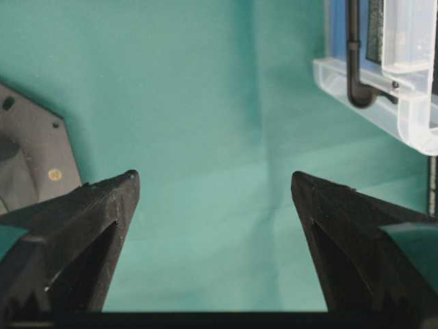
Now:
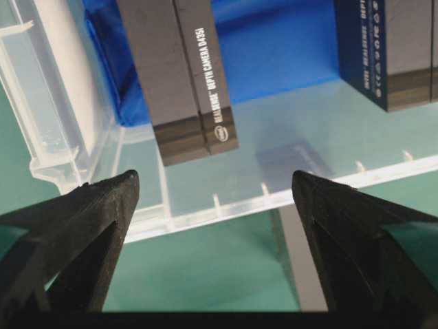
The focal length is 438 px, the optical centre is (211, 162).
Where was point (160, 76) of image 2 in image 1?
out of view
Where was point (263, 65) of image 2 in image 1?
out of view
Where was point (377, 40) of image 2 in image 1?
out of view
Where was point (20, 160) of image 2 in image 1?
[226, 108]
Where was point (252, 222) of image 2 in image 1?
[409, 183]
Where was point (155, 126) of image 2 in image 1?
out of view
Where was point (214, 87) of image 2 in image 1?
out of view
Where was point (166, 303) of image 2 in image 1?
hidden
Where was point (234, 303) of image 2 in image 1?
hidden
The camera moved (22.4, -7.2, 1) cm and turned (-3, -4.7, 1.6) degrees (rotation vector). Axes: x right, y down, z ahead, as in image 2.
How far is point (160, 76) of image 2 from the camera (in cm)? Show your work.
In image 1: out of view, so can't triangulate
Depth by eye: about 26.6 cm
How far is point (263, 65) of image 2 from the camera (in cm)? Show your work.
In image 1: out of view, so can't triangulate
Depth by eye: about 36.5 cm
